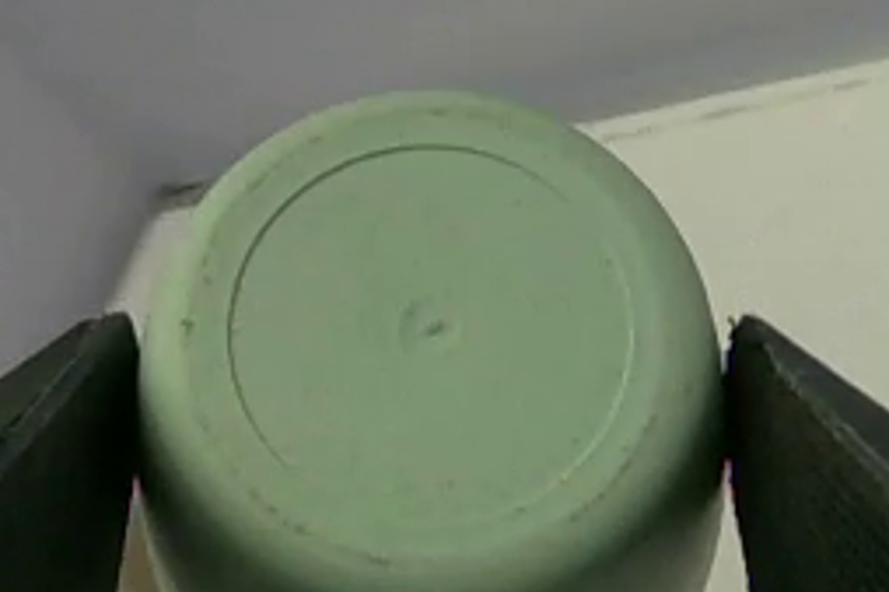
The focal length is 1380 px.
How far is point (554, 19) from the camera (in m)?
0.81
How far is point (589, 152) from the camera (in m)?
0.14
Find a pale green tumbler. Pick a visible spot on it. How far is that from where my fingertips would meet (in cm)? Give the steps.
Where the fingertips would meet: at (427, 321), depth ≈ 14.9 cm
Pale green tumbler: at (432, 422), depth ≈ 12.2 cm
Forward = object depth - fingertip depth = 12.2 - 14.9 = -2.7 cm
Right of the fingertips ≈ 0.1 cm
Down from the fingertips ≈ 0.6 cm
Distance = √(forward² + right² + down²) = √((-2.7)² + 0.1² + 0.6²) = 2.8 cm
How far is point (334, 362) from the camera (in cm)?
12.5
